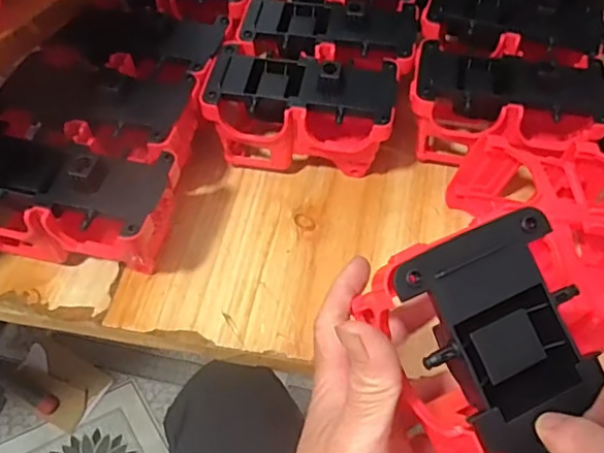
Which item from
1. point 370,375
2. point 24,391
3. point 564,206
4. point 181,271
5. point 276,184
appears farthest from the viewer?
point 24,391

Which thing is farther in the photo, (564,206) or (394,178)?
(394,178)

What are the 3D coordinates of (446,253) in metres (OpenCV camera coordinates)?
(0.059, 0.011, 0.245)

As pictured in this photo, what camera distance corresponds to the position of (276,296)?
0.461 metres

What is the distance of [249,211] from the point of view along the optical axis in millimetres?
509

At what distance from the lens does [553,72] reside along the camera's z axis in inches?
18.12

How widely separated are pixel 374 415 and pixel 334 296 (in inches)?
3.18

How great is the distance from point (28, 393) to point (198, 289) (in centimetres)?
67.0

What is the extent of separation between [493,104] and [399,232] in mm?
127

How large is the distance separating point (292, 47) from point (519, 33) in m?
0.199

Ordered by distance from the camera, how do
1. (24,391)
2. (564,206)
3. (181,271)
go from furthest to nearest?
(24,391), (181,271), (564,206)

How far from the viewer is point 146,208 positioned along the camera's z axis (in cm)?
39.7

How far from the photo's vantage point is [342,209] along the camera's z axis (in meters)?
0.510

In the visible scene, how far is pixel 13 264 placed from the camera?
477mm

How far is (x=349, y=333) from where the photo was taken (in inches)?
8.76

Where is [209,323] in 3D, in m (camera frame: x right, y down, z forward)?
(-0.070, 0.073, 0.449)

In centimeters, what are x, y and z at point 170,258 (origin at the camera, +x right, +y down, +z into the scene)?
(-10.7, 2.6, 48.2)

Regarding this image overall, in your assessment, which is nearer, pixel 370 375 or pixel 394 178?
pixel 370 375

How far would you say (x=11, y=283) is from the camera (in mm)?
468

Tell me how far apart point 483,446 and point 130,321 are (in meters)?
0.293

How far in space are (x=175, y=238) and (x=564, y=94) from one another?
0.328 metres

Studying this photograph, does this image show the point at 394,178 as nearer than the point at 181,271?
No

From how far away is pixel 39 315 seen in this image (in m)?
0.452
